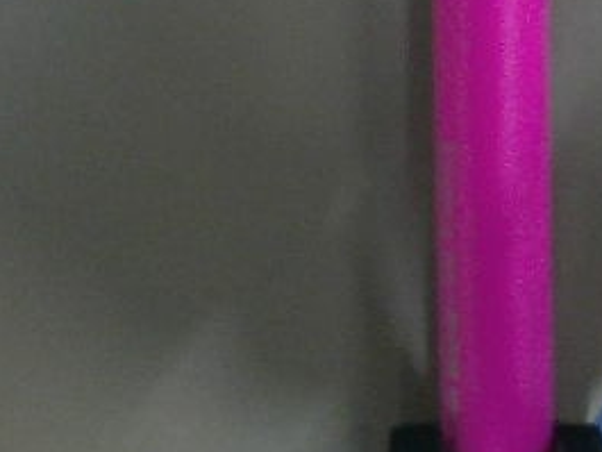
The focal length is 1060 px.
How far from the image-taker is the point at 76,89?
156 mm

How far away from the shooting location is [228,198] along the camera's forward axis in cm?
15.6

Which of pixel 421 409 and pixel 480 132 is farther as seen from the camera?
pixel 421 409

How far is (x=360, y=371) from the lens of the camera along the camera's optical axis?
0.16 m

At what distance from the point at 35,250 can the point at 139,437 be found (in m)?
0.03

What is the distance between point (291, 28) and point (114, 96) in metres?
0.03

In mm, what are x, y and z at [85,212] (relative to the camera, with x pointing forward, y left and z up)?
(159, 31, 2)

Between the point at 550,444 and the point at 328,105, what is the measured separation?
57mm

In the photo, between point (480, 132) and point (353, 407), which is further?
point (353, 407)

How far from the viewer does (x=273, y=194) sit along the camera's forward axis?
0.15 metres

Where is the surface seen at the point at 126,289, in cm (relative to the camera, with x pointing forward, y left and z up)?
(16.1, 2.5, -0.9)

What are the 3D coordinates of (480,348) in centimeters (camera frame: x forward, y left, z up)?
(14.2, -2.4, -1.6)

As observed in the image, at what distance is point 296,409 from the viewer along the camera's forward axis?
0.16 metres

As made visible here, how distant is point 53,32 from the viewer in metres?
0.15

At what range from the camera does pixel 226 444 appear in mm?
163

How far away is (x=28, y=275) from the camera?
16.2cm

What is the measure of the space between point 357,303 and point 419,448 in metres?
0.02

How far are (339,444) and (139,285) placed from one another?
0.124ft

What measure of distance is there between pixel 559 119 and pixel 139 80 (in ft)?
0.20

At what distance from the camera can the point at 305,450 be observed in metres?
0.16

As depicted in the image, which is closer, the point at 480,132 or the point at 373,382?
the point at 480,132
